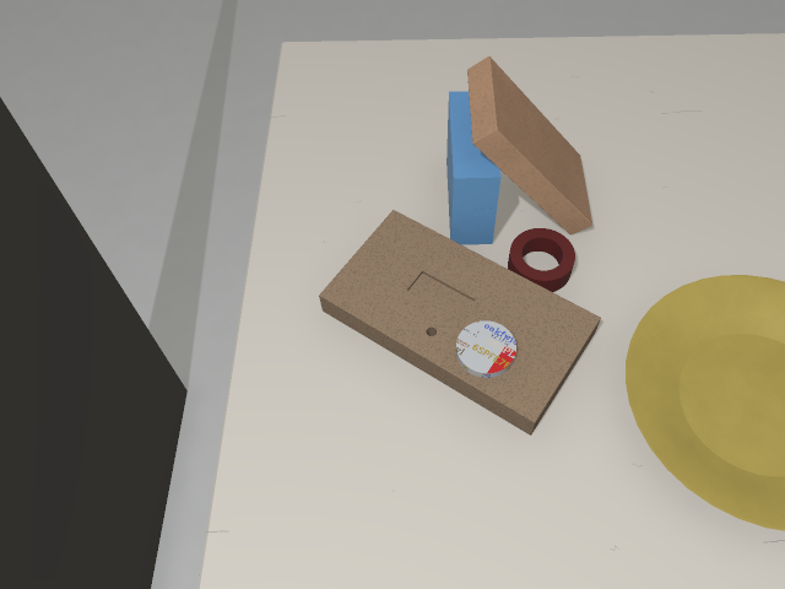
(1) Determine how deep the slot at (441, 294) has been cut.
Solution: 0.3 cm
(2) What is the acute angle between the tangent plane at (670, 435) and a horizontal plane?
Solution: 25 degrees
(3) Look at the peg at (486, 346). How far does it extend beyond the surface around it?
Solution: 0.7 cm
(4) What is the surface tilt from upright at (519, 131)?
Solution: 38 degrees
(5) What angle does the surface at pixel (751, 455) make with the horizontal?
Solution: 0 degrees
